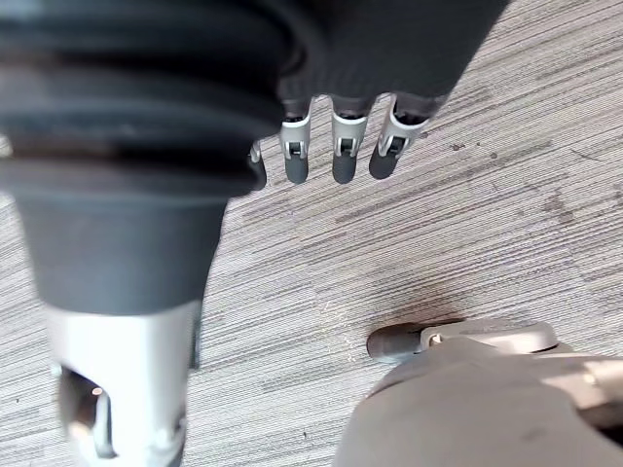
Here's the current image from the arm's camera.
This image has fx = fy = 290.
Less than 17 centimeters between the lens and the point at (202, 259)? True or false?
True.
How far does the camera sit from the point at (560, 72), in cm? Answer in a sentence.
The camera is separated from the point at (560, 72) by 50.8 centimeters.
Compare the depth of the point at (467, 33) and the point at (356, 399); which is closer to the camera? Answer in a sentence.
Looking at the point at (467, 33) and the point at (356, 399), the camera sits closer to the point at (467, 33).
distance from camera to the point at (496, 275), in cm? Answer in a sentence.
The point at (496, 275) is at a depth of 51.5 centimeters.
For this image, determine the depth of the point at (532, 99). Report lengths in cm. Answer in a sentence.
The z-distance from the camera to the point at (532, 99) is 51.7 centimeters.
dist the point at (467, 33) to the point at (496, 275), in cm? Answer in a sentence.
Between the point at (467, 33) and the point at (496, 275), the distance is 55.4 centimeters.
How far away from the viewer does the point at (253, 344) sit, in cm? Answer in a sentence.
The camera sees the point at (253, 344) at a depth of 62.9 centimeters.
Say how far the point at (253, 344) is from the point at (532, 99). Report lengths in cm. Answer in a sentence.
The straight-line distance between the point at (253, 344) and the point at (532, 99) is 70.6 centimeters.
